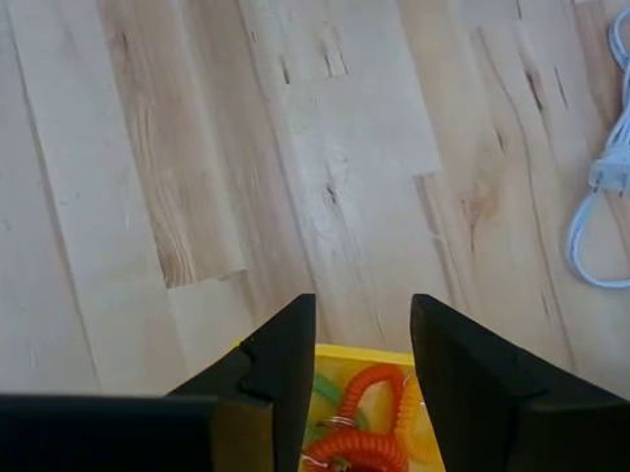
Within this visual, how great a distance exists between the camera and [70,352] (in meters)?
0.219

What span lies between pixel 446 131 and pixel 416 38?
0.206 ft

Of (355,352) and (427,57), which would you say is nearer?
(355,352)

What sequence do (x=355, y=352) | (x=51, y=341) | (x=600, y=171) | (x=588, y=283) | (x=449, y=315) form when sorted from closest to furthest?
(x=449, y=315), (x=355, y=352), (x=51, y=341), (x=600, y=171), (x=588, y=283)

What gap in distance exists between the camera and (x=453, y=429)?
0.257ft

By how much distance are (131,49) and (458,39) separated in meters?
0.200

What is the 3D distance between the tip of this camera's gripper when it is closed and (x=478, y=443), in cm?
4.5

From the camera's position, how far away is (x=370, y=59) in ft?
0.860

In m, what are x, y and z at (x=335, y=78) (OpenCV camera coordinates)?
(0.012, -0.096, 0.257)

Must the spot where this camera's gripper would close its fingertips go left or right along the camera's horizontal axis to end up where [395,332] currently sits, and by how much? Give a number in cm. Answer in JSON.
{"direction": "right", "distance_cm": 3.5}

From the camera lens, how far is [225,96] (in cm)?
24.5

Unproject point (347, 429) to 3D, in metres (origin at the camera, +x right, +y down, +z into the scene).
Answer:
(0.017, 0.100, 0.218)

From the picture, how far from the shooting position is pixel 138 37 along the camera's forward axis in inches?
9.44

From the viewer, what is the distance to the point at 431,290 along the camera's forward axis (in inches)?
10.04

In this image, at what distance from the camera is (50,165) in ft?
0.740

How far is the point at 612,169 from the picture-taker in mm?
250

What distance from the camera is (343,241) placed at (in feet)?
0.815

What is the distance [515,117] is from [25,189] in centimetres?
29.2

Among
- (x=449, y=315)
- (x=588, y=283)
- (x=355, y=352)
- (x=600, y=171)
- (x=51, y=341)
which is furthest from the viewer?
(x=588, y=283)

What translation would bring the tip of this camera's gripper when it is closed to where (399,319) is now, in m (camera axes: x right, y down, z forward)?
(0.037, 0.030, 0.141)

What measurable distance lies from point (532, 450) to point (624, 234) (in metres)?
0.291

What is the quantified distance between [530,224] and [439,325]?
221mm

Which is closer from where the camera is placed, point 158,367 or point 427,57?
point 158,367

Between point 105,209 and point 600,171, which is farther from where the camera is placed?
point 600,171

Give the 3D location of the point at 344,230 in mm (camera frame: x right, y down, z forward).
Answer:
(17, -3, 249)

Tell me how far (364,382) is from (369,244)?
78mm

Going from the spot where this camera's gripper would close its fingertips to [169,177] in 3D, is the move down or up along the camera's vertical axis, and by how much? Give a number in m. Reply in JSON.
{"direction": "up", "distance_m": 0.051}
